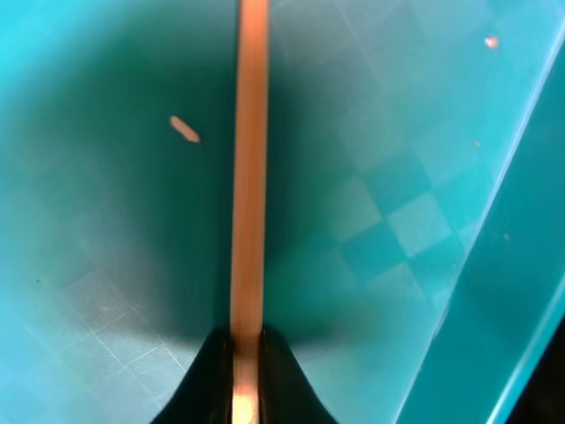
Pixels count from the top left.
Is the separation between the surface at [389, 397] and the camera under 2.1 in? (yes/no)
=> No.
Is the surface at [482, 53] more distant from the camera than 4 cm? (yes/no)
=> Yes.
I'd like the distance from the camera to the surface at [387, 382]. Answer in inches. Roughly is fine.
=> 4 in.
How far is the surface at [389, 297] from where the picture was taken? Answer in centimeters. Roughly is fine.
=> 10 cm.
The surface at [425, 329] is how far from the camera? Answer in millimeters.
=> 105 mm.
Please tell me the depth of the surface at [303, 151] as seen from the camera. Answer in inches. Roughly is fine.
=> 3 in.
